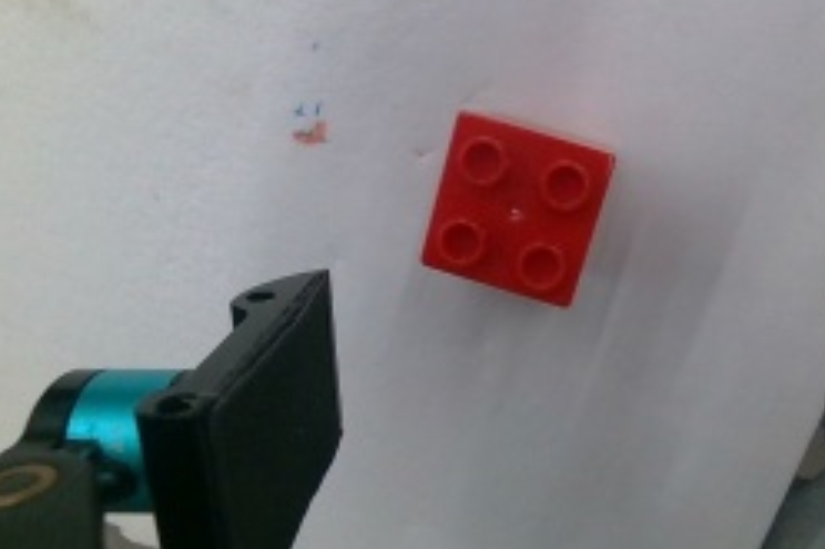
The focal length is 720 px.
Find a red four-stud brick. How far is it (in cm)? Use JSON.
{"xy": [523, 207], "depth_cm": 13.8}
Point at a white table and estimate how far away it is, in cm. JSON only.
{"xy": [58, 134], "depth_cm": 19.0}
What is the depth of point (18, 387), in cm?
20.8
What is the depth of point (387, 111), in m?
0.176
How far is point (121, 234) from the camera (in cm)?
19.4
